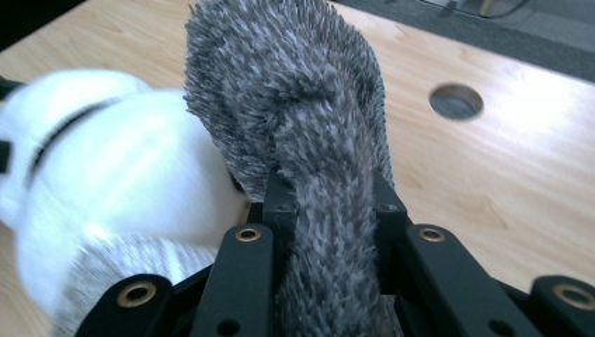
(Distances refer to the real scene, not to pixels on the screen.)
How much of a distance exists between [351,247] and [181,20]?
45.0 cm

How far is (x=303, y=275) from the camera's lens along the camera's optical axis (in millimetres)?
74

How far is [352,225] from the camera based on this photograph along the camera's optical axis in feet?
0.25

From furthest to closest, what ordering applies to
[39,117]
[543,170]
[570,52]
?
[570,52], [543,170], [39,117]

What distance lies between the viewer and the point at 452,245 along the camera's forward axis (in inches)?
2.71

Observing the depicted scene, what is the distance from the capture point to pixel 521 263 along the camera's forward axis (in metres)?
0.22

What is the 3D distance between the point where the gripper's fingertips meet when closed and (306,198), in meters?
0.03

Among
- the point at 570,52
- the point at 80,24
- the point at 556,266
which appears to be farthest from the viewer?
the point at 570,52

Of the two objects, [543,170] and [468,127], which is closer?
[543,170]

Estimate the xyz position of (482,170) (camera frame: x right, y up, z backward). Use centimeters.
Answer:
(15.8, -0.1, -25.7)

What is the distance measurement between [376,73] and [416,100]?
0.20 m

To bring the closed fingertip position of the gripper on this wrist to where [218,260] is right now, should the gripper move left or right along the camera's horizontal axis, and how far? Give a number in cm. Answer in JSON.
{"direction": "left", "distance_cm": 2.5}

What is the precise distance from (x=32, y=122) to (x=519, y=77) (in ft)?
1.36

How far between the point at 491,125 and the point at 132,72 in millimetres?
404

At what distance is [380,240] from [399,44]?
0.33 m

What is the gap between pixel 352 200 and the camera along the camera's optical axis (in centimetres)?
7.8

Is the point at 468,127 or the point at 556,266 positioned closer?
the point at 556,266

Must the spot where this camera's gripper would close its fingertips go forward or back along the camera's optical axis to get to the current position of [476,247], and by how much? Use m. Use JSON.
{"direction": "forward", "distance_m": 0.113}

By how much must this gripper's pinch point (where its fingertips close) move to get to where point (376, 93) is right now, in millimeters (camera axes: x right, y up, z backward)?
(25, 40, -17)

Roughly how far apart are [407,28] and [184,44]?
0.28 meters

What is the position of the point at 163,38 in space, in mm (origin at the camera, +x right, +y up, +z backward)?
(-177, 175, -405)

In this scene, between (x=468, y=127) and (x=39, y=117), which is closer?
(x=39, y=117)

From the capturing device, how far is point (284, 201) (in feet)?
0.28

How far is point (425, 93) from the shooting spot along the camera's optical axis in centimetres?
30.7

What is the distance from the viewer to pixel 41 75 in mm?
393

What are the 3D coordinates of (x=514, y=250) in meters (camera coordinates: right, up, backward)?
(0.160, -0.060, -0.221)

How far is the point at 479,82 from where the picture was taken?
30.7cm
